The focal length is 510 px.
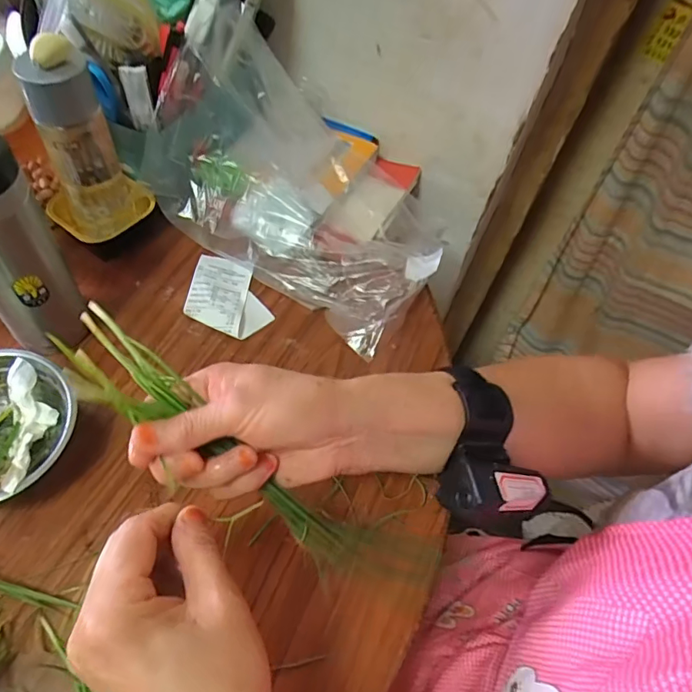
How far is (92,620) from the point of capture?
0.652ft

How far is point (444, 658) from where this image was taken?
16.02 inches

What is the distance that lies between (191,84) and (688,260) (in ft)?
2.12

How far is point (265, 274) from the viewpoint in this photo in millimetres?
494

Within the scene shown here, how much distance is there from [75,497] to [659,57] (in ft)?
2.47

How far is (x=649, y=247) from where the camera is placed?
0.71 metres

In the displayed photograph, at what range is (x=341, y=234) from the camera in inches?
20.25

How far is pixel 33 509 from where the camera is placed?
348 mm

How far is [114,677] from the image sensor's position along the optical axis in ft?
0.64

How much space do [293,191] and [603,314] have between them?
53.2 cm

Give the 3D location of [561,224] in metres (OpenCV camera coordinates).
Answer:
(0.330, -0.186, 0.851)

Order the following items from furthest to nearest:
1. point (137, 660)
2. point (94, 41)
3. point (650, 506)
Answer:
1. point (94, 41)
2. point (650, 506)
3. point (137, 660)

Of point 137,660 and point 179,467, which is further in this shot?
point 179,467

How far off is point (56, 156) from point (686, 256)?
743 millimetres

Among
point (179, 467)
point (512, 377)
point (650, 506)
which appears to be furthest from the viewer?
point (512, 377)

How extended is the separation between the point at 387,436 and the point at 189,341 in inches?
9.01

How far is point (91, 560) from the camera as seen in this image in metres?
0.34

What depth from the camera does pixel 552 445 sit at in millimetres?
357

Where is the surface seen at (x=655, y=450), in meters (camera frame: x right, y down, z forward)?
(0.210, 0.073, 0.374)

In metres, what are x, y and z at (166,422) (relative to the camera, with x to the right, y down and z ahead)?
(-0.102, 0.043, 0.274)

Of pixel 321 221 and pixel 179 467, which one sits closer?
pixel 179 467

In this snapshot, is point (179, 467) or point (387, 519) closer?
point (179, 467)

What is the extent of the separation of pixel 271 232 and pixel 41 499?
0.31 meters
